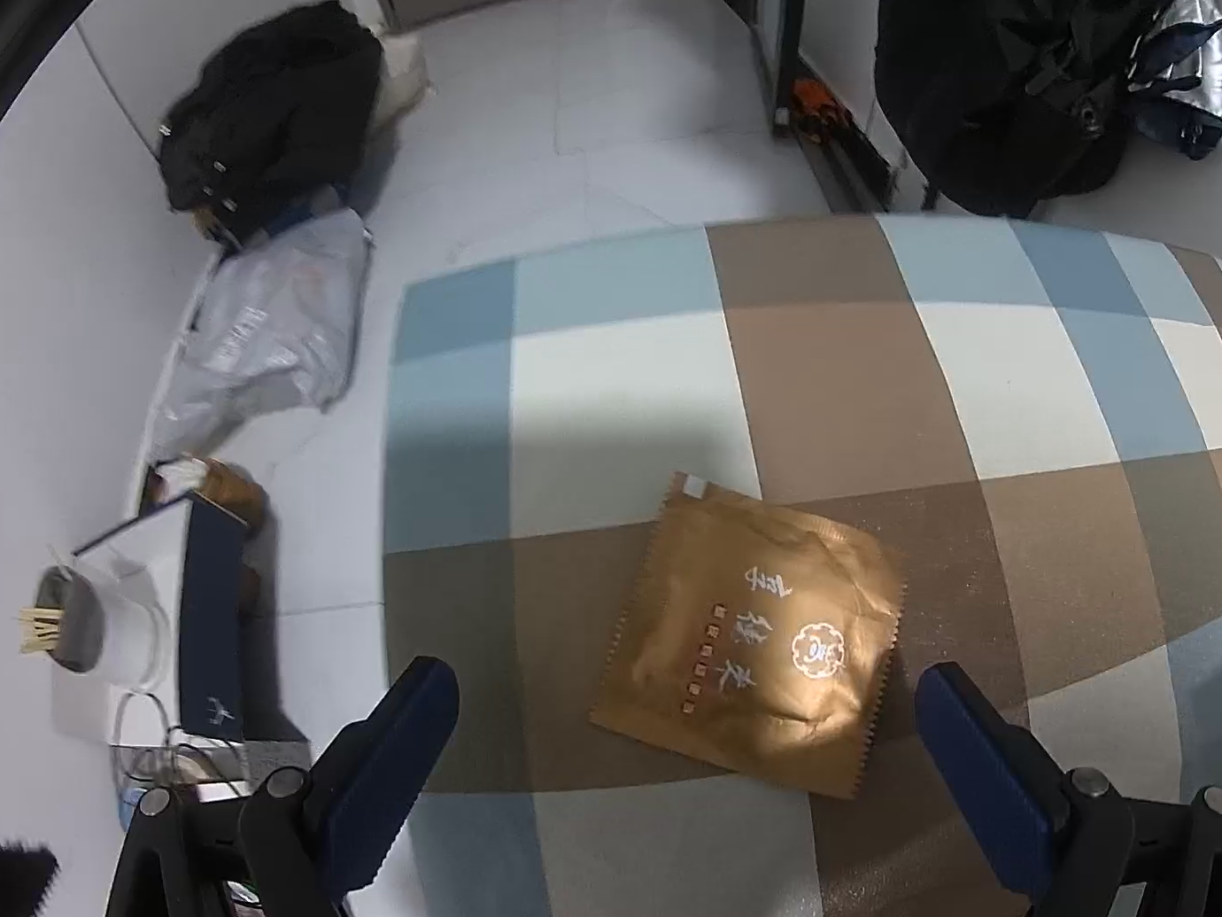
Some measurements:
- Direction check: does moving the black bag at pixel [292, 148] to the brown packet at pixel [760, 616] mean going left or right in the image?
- Right
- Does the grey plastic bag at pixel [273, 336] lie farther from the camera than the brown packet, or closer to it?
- Farther
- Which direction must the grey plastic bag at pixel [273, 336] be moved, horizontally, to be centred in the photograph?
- Right
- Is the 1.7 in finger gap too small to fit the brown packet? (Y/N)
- Y
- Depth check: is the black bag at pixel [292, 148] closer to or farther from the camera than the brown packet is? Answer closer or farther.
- Farther
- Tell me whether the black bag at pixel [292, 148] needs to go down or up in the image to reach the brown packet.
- Down
